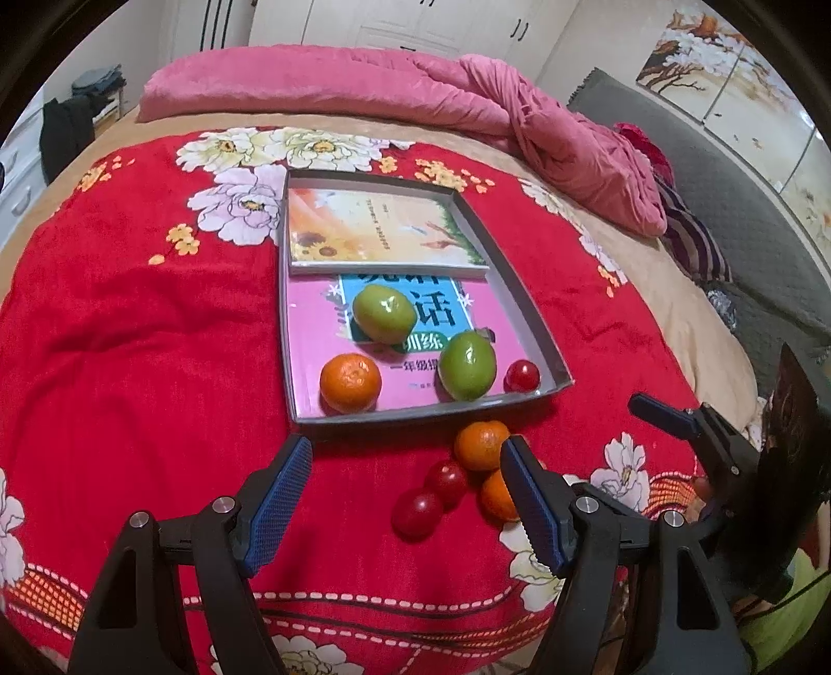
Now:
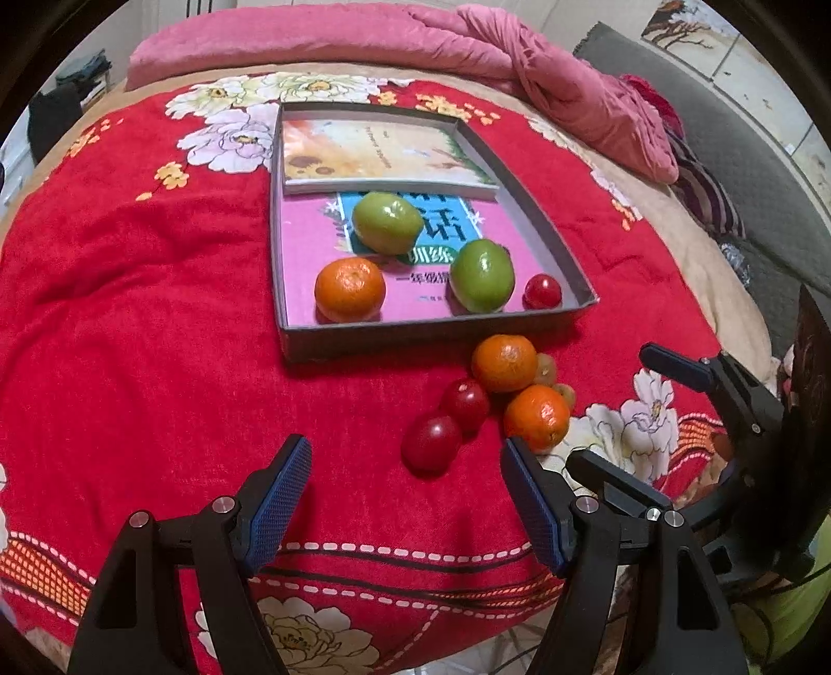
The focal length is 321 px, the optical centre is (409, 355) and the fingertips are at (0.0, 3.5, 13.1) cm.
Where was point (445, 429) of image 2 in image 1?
[429, 504]
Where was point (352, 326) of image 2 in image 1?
[353, 418]
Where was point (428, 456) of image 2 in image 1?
[414, 525]
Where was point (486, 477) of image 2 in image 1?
[465, 540]
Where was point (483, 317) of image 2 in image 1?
[466, 409]
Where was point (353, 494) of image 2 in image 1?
[351, 554]
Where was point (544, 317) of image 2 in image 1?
[521, 403]
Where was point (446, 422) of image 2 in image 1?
[430, 498]
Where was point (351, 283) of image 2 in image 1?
[353, 381]
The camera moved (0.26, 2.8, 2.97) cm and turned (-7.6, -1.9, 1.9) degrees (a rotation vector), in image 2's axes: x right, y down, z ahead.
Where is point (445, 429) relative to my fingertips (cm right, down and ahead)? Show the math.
Same point in image 1: (429, 504)
Lens distortion: too large to triangulate
Depth by eye ≈ 16.0 cm
Right of the camera = (x − centre x) × depth / focal length = (445 − 409) × 16.0 / 321 = 1.8 cm
Down from the camera = (y − centre y) × depth / focal length = (429 − 355) × 16.0 / 321 = 3.7 cm
Offset = (right, down, depth) − fingertips = (1.8, 3.7, 16.0) − (0.0, 3.5, 13.1) = (1.8, 0.2, 2.9) cm
Is that point where the fingertips would close? no
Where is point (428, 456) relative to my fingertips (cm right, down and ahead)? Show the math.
Same point in image 1: (414, 525)
Lens distortion: too large to triangulate
Depth by eye ≈ 15.7 cm
Right of the camera ≈ 1.0 cm
Down from the camera ≈ 5.1 cm
Offset = (right, down, depth) − fingertips = (1.0, 5.1, 15.7) − (0.0, 3.5, 13.1) = (1.0, 1.6, 2.6) cm
Is that point where the fingertips would close? no
